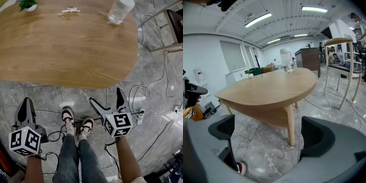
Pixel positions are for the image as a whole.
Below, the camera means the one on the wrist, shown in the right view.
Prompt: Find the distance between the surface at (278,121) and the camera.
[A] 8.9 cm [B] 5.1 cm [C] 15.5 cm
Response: C

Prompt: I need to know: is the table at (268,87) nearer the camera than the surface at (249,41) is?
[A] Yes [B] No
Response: A

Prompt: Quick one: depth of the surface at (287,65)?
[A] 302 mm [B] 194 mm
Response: A

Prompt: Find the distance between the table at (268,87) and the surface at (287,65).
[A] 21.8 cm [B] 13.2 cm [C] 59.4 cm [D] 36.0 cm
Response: A

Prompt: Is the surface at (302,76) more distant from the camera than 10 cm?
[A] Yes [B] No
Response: A

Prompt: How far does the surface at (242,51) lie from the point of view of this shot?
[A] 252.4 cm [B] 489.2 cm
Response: A

